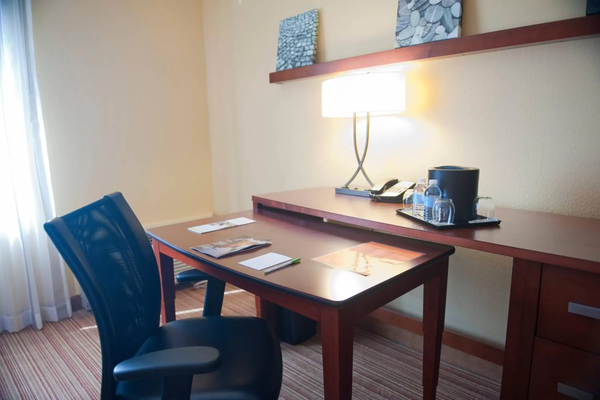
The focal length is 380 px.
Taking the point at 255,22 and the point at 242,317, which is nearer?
the point at 242,317

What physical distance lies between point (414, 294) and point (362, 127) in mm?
964

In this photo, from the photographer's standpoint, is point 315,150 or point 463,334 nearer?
point 463,334

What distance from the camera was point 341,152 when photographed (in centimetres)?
227

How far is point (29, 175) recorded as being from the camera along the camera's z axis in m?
2.25

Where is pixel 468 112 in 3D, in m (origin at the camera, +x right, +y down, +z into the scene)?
(0.76, -0.40, 1.73)

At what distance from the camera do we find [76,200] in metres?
2.57

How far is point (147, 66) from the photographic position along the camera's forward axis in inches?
110

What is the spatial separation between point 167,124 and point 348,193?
1.69 meters

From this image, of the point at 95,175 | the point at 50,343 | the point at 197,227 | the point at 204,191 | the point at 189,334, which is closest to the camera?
the point at 189,334

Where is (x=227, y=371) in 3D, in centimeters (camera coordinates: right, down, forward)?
(-21, 49, 109)

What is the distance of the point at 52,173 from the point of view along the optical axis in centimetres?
245

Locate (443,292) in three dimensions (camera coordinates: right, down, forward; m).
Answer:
(0.53, 0.34, 1.42)

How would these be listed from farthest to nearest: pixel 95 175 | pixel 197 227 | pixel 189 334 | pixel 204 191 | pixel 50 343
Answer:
pixel 204 191 → pixel 95 175 → pixel 50 343 → pixel 197 227 → pixel 189 334

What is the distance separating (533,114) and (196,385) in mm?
1585

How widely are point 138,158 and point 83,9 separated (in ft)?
3.32

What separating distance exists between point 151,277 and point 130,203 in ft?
5.68

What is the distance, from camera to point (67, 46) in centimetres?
244

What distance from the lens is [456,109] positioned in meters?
1.77

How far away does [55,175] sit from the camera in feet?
8.10

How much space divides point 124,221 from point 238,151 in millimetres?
1796

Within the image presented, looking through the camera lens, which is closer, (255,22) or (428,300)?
(428,300)

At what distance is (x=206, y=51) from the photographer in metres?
3.08
